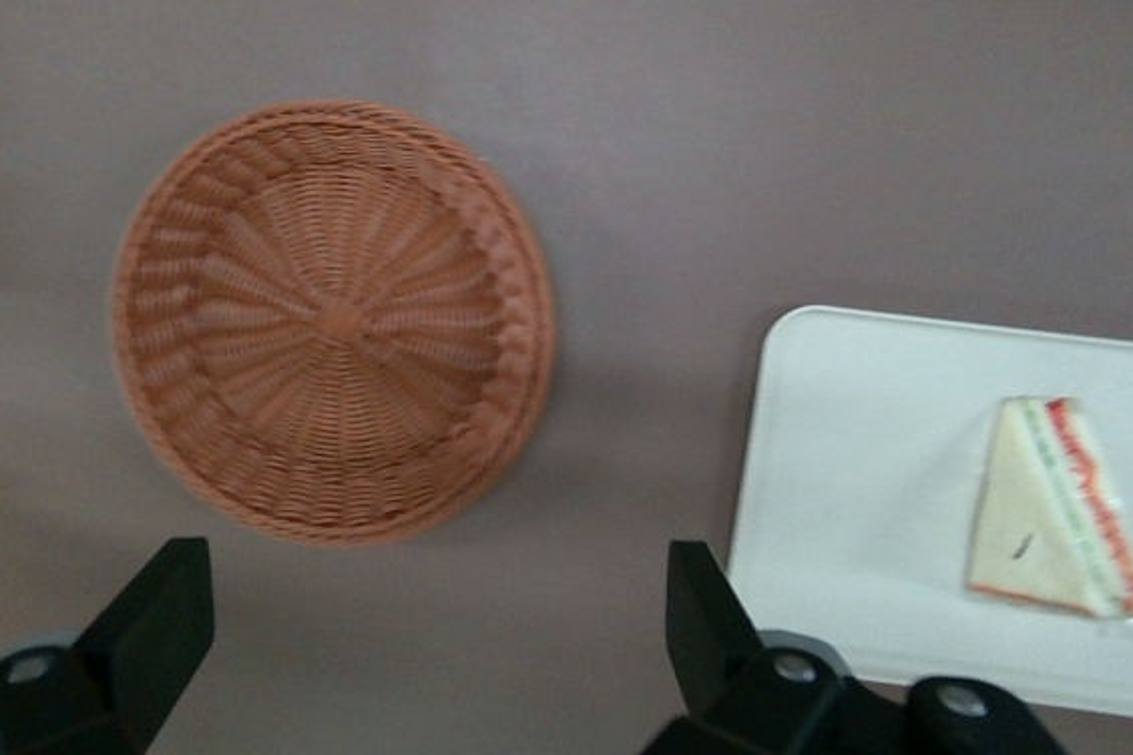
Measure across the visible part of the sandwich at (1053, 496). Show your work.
Real size ~ 15.0 cm
Edge pixels: (1053, 400), (1053, 607)
Size in pixels = 607 - 400 = 207 px
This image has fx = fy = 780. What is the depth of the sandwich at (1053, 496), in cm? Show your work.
Distance from the camera = focal length * real size / size in pixels = 780 * 15.0 / 207 = 56.5 cm
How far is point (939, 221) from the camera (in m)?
0.529
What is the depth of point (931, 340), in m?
0.535
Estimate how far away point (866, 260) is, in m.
0.534
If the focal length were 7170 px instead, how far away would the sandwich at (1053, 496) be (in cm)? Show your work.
Distance from the camera = focal length * real size / size in pixels = 7170 * 15.0 / 207 = 519.6 cm
